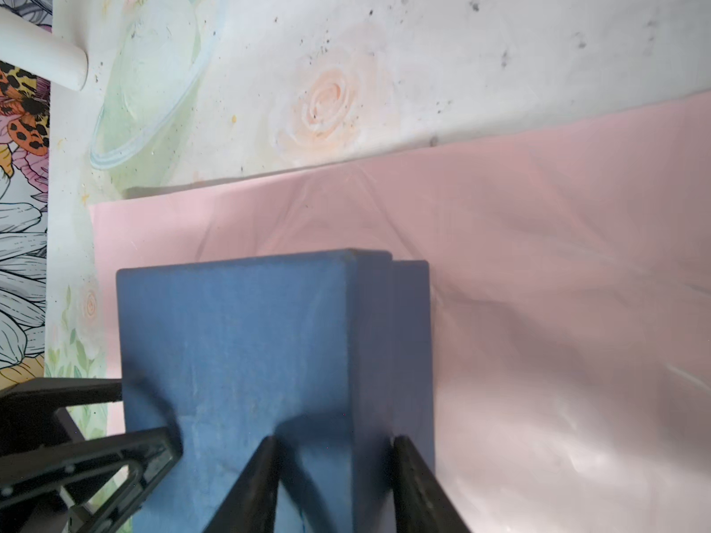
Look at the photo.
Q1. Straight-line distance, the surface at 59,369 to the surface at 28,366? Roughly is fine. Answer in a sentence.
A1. distance from the surface at 59,369 to the surface at 28,366 is roughly 0.13 metres

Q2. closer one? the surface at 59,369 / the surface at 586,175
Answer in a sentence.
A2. Of the surface at 59,369 and the surface at 586,175, the camera is closer to the surface at 586,175.

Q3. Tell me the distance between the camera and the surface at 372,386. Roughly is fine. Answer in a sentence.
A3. The surface at 372,386 lies at roughly 0.08 metres from the camera.

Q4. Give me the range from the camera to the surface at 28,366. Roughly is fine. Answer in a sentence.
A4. From the viewpoint of this photo, the surface at 28,366 is 0.46 metres away.

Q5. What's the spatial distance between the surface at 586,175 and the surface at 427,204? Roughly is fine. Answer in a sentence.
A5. Measured in 3D, the distance from the surface at 586,175 to the surface at 427,204 is 0.06 metres.

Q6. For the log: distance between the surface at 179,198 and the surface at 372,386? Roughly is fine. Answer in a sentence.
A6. A string stretched from the surface at 179,198 to the surface at 372,386 would measure 0.26 metres.

